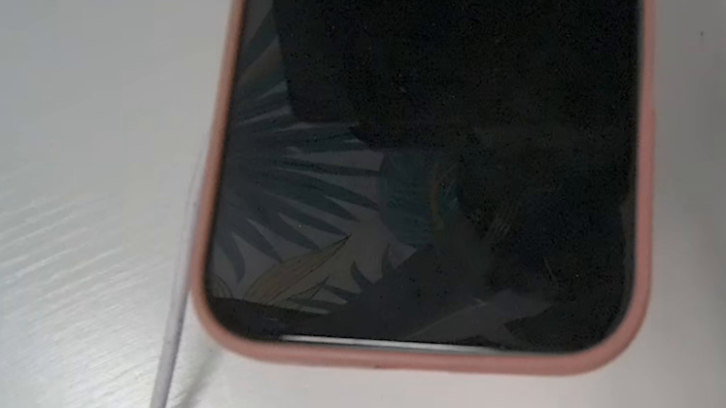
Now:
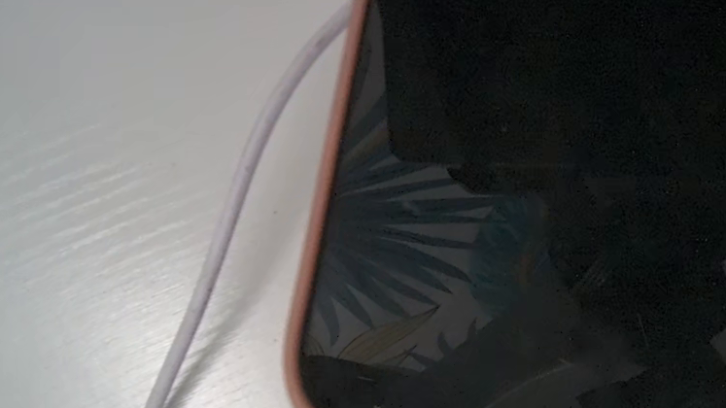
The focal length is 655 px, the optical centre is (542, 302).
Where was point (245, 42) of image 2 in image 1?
[175, 85]
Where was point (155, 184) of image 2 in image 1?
[95, 215]
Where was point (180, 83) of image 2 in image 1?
[116, 123]
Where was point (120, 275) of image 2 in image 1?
[62, 299]
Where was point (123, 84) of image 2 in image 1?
[63, 126]
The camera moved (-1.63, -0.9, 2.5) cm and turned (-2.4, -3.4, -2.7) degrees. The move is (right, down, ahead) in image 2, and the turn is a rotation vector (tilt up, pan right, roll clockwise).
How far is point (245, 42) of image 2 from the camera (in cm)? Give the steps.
In image 1: (175, 85)
Lens distortion: small, but non-square pixels can throw off triangulation
Depth by eye ≈ 18.8 cm
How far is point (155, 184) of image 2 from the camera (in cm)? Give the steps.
In image 1: (95, 215)
Lens distortion: small, but non-square pixels can throw off triangulation
Depth by eye ≈ 18.5 cm
